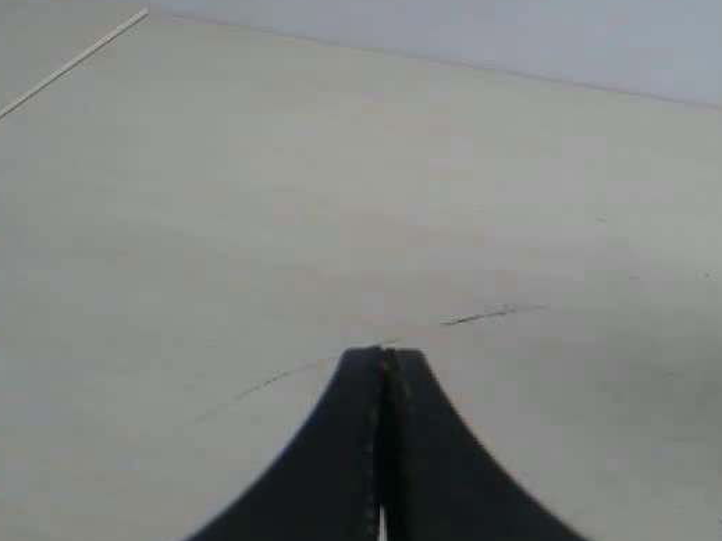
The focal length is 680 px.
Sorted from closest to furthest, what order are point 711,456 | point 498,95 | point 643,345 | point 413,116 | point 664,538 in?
point 664,538
point 711,456
point 643,345
point 413,116
point 498,95

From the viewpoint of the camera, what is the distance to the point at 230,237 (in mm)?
425

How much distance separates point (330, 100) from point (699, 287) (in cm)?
32.2

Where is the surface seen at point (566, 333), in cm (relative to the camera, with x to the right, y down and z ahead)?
(11.5, 3.5, 38.4)

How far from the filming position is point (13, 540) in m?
0.276

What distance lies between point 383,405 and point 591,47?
608 millimetres

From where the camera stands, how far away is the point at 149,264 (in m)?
0.400

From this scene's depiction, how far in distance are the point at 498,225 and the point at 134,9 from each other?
46.5cm

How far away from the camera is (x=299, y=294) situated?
39.1 cm

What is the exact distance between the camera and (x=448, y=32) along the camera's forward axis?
639 mm

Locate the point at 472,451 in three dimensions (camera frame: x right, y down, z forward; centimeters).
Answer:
(1.4, 2.2, 8.5)

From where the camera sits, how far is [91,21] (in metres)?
0.661

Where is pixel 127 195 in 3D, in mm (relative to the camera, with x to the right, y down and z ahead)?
(-152, -49, 450)

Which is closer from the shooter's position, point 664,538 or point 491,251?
point 664,538

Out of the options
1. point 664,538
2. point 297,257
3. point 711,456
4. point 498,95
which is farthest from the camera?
point 498,95

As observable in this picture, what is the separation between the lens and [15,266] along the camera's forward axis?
0.391 metres

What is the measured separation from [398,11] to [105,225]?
0.360 meters

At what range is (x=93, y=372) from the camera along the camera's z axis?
1.113 ft

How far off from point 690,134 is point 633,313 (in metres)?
0.267

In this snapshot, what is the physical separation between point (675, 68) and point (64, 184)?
20.78 inches

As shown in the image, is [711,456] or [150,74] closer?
[711,456]

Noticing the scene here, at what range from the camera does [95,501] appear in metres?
0.290

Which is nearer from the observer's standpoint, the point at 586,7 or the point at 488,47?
the point at 586,7
